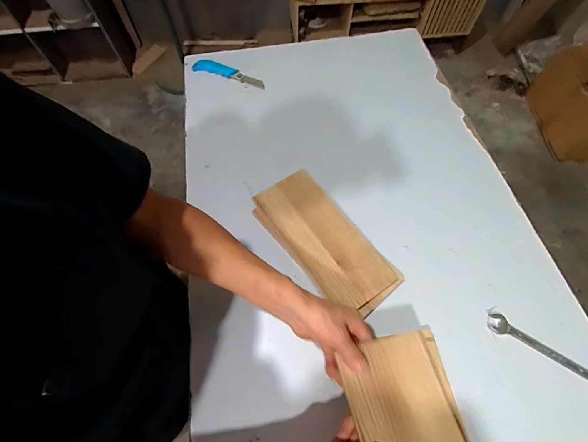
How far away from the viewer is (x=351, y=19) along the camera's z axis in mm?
1847

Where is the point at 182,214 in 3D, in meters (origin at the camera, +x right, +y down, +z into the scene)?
(-0.147, -0.009, 0.399)

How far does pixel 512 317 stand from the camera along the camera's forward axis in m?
0.542

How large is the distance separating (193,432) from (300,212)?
16.28 inches

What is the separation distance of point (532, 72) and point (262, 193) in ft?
7.713

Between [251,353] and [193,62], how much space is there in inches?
30.86

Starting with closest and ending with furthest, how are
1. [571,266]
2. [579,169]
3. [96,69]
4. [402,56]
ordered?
1. [402,56]
2. [571,266]
3. [579,169]
4. [96,69]

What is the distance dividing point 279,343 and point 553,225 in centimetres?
182.2

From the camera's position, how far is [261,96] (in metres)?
0.872

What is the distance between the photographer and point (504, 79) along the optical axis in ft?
6.866

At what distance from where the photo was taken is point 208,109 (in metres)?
0.962

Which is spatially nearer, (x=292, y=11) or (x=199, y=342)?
(x=199, y=342)

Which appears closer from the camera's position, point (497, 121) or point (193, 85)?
point (193, 85)

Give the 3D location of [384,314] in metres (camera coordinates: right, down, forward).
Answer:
(0.165, 0.170, 0.549)

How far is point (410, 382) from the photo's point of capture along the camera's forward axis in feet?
1.342

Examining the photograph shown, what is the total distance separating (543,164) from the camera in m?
1.811

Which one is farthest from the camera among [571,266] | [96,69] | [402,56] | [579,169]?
[96,69]

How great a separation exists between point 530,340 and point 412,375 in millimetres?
264

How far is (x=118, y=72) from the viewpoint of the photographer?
229.0 cm

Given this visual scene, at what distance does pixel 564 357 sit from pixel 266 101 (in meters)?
0.865

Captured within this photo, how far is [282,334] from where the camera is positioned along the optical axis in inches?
21.19

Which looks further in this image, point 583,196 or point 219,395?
point 583,196

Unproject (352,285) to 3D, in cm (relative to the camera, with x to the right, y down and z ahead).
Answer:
(10.7, 11.8, 55.3)
